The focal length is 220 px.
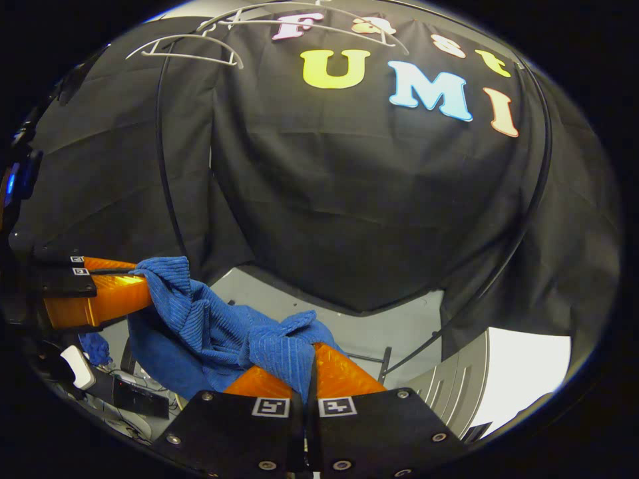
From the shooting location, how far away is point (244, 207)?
1.026 metres

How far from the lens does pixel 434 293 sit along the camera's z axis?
1.256m

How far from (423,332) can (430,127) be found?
121.4 centimetres

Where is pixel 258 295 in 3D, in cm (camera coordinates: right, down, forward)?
(-31.4, 33.3, 104.0)

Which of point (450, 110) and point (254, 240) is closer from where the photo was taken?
point (450, 110)

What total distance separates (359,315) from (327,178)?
816 mm

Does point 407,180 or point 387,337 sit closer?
point 407,180

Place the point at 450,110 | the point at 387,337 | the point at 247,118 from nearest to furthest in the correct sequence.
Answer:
the point at 450,110 < the point at 247,118 < the point at 387,337

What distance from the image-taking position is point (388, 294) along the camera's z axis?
3.588 feet

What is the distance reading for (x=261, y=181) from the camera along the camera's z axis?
0.942 metres

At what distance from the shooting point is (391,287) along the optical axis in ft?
3.511

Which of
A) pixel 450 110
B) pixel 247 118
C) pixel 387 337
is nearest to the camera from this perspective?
pixel 450 110

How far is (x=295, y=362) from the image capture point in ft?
0.322

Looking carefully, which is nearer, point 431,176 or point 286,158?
point 431,176

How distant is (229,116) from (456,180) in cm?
112.0

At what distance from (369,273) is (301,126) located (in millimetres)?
832

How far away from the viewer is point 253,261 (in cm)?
116.9

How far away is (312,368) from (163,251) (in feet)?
3.477

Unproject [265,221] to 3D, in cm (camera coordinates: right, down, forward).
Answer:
(-26.5, -10.3, 101.6)

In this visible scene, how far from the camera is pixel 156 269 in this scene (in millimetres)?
145

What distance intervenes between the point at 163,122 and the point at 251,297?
1.119m

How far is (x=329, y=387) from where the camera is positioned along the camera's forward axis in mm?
78

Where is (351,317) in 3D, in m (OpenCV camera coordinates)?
(0.181, 0.476, 1.080)
